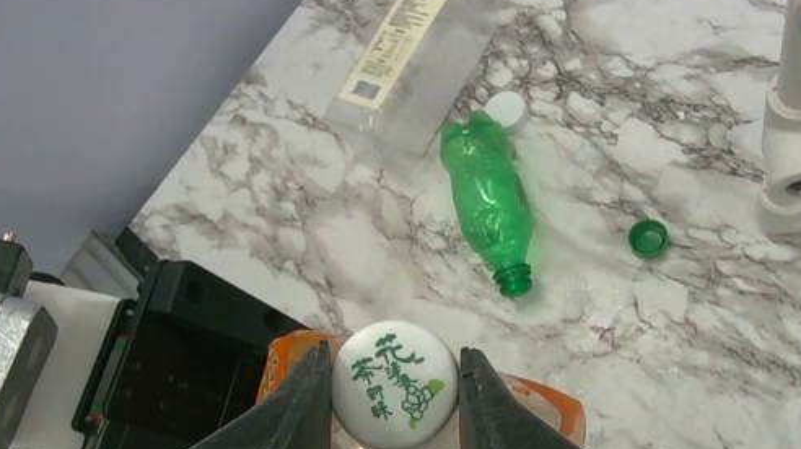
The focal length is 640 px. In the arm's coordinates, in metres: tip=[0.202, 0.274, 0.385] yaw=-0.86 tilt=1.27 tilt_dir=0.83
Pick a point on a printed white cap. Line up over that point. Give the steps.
Printed white cap: at (396, 378)
Spot straight below the gripper: (403, 363)
Gap right in the image: about 0.002 m
Gap up in the image: about -0.006 m
Image right, in the arm's axes = (cos(yaw), sin(yaw)) = (cos(-0.86), sin(-0.86)) = (0.652, -0.758)
Image up, in the arm's axes = (-sin(yaw), cos(yaw)) = (0.758, 0.652)
Move = gap right * image right + gap up * image up = 0.002 * (0.652, -0.758) + (-0.006) * (0.758, 0.652) = (-0.003, -0.005) m
Target = tip + move = (0.202, 0.274) + (-0.003, -0.005) = (0.199, 0.269) m
Distance to move = sqrt((-0.003)^2 + (-0.005)^2) = 0.006 m
Lined up to begin with (within 0.02 m)? 0.006 < 0.02, so yes
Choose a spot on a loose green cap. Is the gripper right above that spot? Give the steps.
Loose green cap: at (650, 236)
Spot straight below the gripper: (403, 363)
Gap right in the image: about 0.055 m
Gap up in the image: about 0.180 m
Image right, in the arm's axes = (cos(yaw), sin(yaw)) = (cos(-0.86), sin(-0.86)) = (0.652, -0.758)
Image up, in the arm's axes = (-sin(yaw), cos(yaw)) = (0.758, 0.652)
Move = gap right * image right + gap up * image up = 0.055 * (0.652, -0.758) + 0.180 * (0.758, 0.652) = (0.172, 0.076) m
Target = tip + move = (0.202, 0.274) + (0.172, 0.076) = (0.374, 0.350) m
Distance to move = sqrt(0.172^2 + 0.076^2) = 0.188 m
Lined up (within 0.02 m)? 0.188 >= 0.02, so no
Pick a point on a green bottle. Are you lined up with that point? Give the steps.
Green bottle: at (485, 202)
Spot straight below the gripper: (403, 363)
Gap right in the image: about -0.064 m, after correcting for the viewing angle (in raw pixels, the point is right of the landing spot)
Gap up in the image: about 0.214 m
Image right, in the arm's axes = (cos(yaw), sin(yaw)) = (cos(-0.86), sin(-0.86)) = (0.652, -0.758)
Image up, in the arm's axes = (-sin(yaw), cos(yaw)) = (0.758, 0.652)
Move = gap right * image right + gap up * image up = -0.064 * (0.652, -0.758) + 0.214 * (0.758, 0.652) = (0.120, 0.188) m
Target = tip + move = (0.202, 0.274) + (0.120, 0.188) = (0.322, 0.462) m
Distance to move = sqrt(0.120^2 + 0.188^2) = 0.223 m
Lined up (within 0.02 m)? 0.223 >= 0.02, so no
